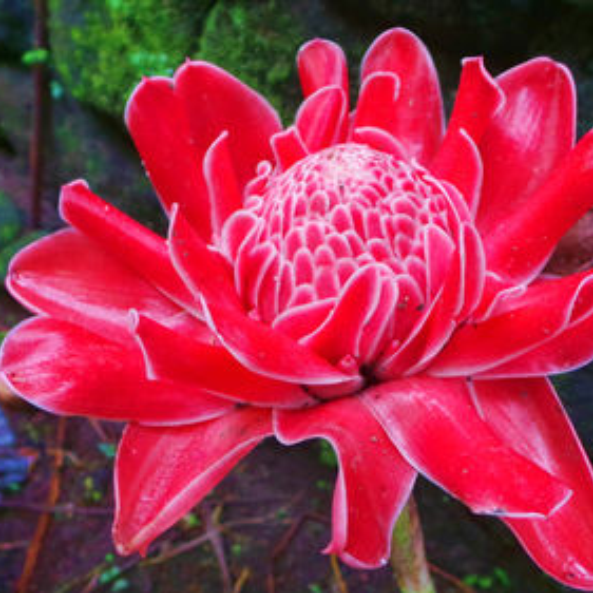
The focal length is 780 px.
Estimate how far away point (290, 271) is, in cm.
20.4
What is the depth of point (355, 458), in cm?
18.3
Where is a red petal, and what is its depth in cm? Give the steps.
Pixel: (93, 376)
Endpoints: (3, 349), (228, 410)
Size in pixels = sqrt((228 - 3)**2 + (410 - 349)**2) = 233 px
True size ~ 6.1 cm
Distance from the camera = focal length * true size / size in pixels = 780 * 6.1 / 233 = 20.4 cm
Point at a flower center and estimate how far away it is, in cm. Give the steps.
Pixel: (342, 243)
Endpoints: (228, 256), (458, 228)
Size in pixels = sqrt((458 - 228)**2 + (256 - 228)**2) = 232 px
True size ~ 6.1 cm
Distance from the camera = focal length * true size / size in pixels = 780 * 6.1 / 232 = 20.5 cm
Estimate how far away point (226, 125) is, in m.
0.249
